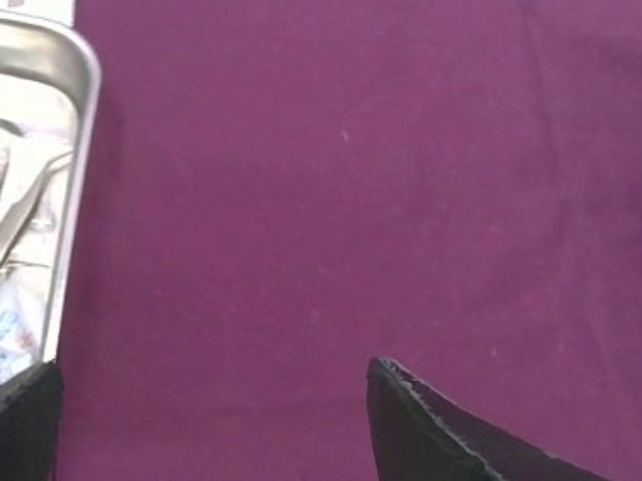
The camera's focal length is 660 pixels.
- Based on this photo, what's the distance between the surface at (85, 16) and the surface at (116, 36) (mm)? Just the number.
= 20
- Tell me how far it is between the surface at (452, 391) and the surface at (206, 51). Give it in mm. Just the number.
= 229
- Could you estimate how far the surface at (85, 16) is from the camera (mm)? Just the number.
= 352
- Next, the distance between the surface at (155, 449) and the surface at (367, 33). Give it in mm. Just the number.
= 273
